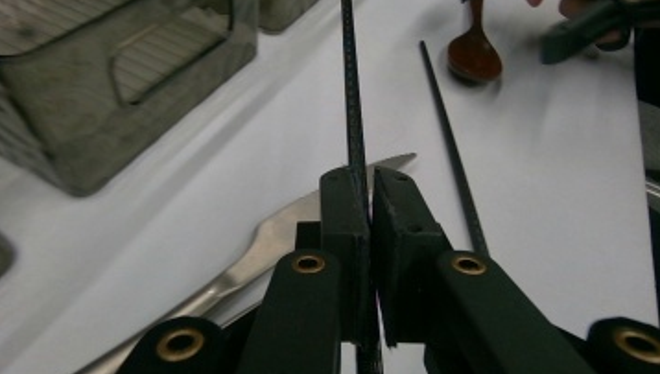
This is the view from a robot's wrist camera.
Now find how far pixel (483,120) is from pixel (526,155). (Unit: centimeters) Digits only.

3.5

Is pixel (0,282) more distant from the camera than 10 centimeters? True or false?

true

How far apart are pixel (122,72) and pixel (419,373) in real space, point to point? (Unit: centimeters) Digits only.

22.9

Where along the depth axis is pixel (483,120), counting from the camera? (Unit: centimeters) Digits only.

26.3

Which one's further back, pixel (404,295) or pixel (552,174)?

pixel (552,174)

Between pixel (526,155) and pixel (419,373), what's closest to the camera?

pixel (419,373)

